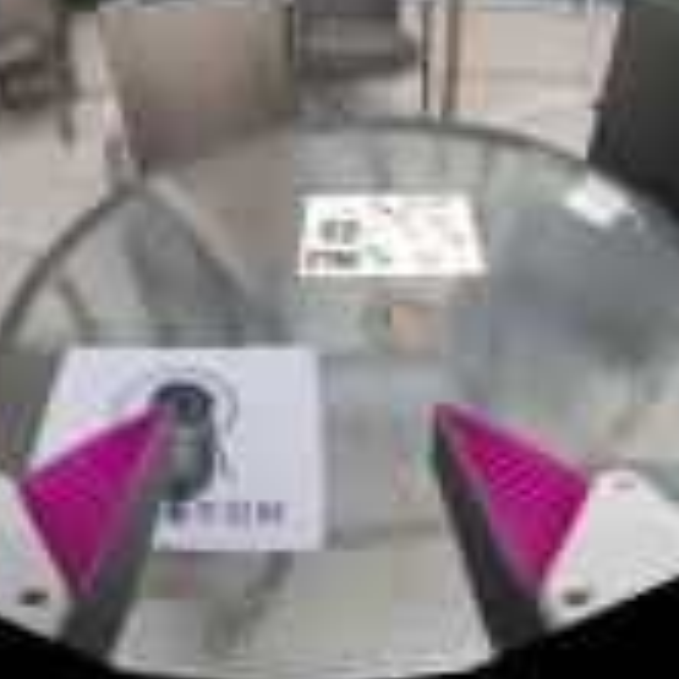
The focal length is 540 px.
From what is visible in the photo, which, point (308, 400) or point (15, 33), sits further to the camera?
point (15, 33)

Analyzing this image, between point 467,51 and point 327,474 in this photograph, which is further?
point 467,51

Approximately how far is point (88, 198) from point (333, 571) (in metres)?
2.064

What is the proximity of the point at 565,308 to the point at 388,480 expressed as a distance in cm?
28.3

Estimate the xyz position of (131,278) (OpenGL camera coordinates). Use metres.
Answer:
(-0.248, 0.066, -0.607)

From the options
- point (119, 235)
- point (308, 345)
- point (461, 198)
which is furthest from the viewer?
point (461, 198)

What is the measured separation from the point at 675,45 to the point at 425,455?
1.182 meters

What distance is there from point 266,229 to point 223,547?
40.4cm

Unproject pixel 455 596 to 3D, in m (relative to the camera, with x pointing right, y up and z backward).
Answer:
(0.092, -0.208, -0.379)

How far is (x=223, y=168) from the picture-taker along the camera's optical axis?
756 mm

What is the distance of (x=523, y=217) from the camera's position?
2.206 ft

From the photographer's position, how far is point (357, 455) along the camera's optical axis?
46.5 centimetres

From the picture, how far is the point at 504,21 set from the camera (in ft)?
8.279

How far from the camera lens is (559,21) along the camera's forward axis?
99.16 inches

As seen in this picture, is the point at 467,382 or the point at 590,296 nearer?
the point at 467,382

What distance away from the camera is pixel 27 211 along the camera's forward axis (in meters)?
1.959

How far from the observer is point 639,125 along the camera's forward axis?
1.126 meters

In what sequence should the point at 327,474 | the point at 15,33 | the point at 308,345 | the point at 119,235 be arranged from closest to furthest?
the point at 327,474 < the point at 308,345 < the point at 119,235 < the point at 15,33

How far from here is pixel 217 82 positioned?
1297mm

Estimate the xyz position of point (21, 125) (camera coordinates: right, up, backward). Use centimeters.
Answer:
(-183.8, 114.4, -250.7)

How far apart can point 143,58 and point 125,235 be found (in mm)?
823

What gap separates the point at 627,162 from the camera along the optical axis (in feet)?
3.923

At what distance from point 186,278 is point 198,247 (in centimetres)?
5.6
